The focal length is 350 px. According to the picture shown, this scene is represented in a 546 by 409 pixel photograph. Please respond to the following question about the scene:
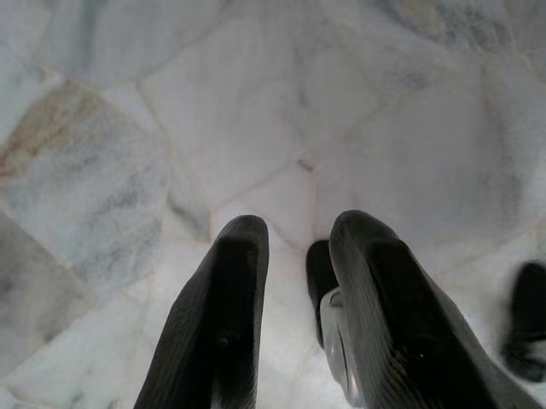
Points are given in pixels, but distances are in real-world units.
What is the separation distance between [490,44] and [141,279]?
0.803 m

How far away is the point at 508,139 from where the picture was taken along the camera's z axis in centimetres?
62.4

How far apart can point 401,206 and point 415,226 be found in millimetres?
44

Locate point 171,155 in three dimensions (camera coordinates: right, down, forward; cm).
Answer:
(-20.8, -10.0, 69.1)

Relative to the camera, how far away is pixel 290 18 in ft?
2.226

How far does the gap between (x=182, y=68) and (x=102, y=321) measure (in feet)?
1.756

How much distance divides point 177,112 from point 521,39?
0.662 meters

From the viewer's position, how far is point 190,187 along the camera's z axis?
68.3 cm

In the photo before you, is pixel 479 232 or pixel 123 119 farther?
pixel 123 119

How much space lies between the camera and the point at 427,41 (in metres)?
0.647

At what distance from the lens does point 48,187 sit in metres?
0.722

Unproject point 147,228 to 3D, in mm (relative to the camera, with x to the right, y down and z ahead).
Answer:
(-256, 47, 691)

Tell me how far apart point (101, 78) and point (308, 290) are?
60.3cm

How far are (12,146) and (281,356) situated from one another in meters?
0.712

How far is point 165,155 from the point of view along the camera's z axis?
2.273 feet

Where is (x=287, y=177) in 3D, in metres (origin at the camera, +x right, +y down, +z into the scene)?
(0.024, -0.053, 0.662)

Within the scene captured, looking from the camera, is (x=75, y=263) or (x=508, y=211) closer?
(x=508, y=211)

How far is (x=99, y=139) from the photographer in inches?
28.04

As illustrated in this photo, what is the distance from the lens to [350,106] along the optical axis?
654 millimetres

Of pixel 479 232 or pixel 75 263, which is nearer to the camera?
pixel 479 232

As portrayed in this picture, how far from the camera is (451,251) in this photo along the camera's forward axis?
623 millimetres
